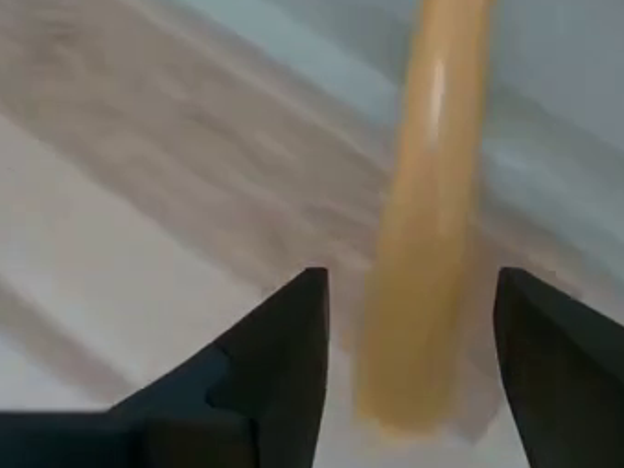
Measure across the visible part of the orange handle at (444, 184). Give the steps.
Actual span: about 1.5 cm
Endpoints: (392, 178), (475, 188)
Span in pixels = sqrt((475 - 392)^2 + (188 - 178)^2) = 84 px
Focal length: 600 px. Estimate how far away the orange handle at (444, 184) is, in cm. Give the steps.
Depth = focal length * actual span / span in pixels = 600 * 1.5 / 84 = 10.7 cm
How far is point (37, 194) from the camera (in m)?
0.170
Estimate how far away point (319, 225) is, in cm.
15.0
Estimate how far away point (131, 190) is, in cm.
16.2
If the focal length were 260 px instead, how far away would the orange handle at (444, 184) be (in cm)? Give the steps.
Depth = focal length * actual span / span in pixels = 260 * 1.5 / 84 = 4.6 cm
